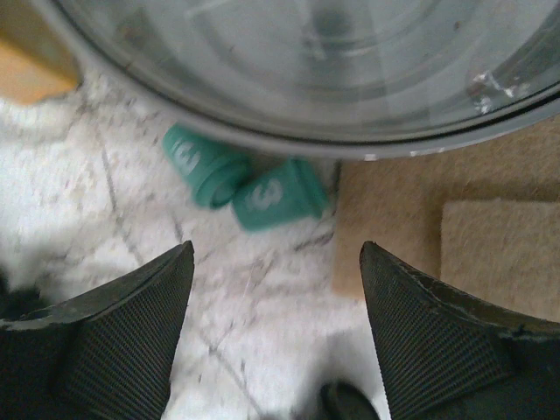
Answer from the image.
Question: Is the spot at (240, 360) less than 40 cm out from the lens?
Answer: Yes.

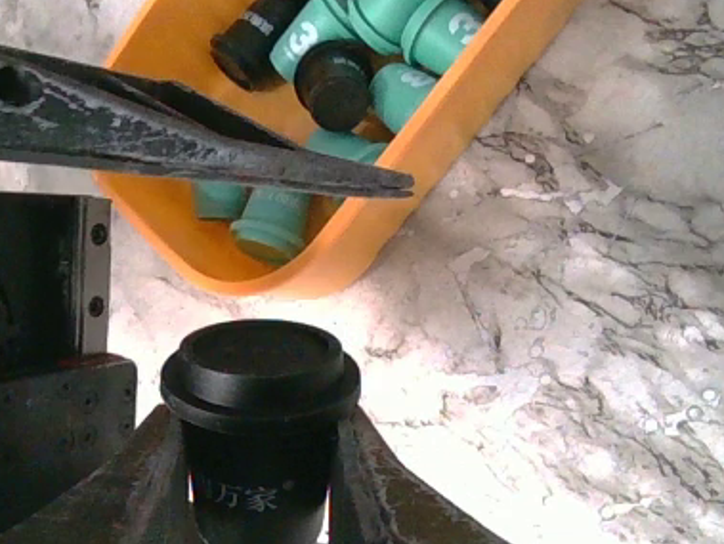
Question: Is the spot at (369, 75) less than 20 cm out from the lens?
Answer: No.

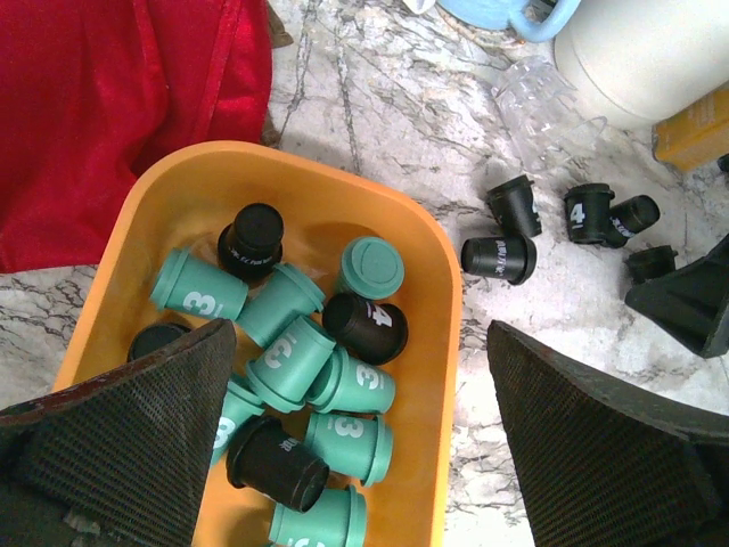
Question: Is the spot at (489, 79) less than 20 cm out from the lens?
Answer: No.

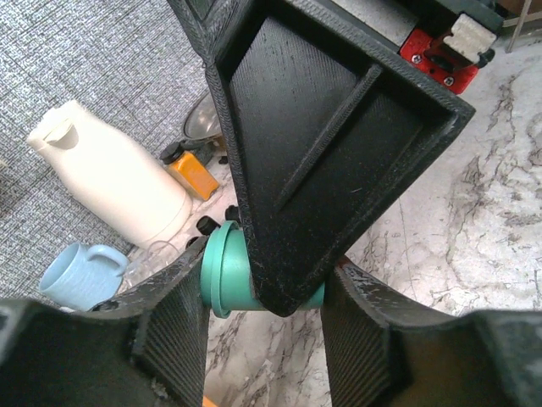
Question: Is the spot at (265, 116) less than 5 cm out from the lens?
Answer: No.

